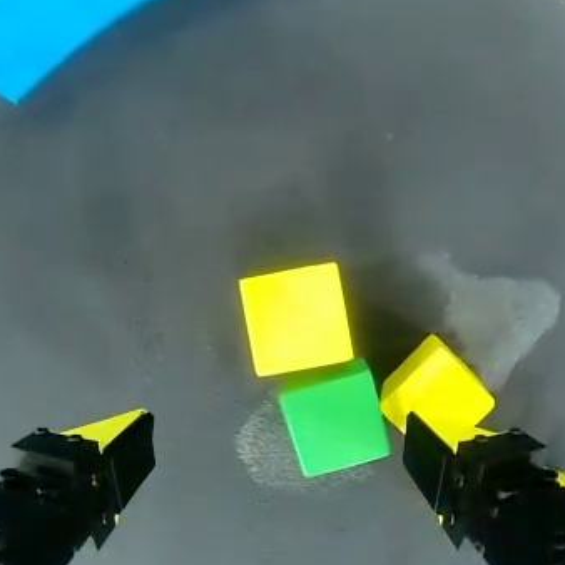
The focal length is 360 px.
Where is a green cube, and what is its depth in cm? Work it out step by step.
Pixel: (335, 420)
Edges: (287, 432), (379, 405)
Span in pixels = √((379 − 287)² + (432 − 405)²) = 96 px
Physical span ≈ 2.8 cm
Depth = focal length × physical span ÷ span in pixels = 360 × 2.8 ÷ 96 = 10.5 cm
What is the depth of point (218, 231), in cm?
13.0
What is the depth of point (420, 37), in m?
0.128
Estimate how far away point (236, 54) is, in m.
0.132
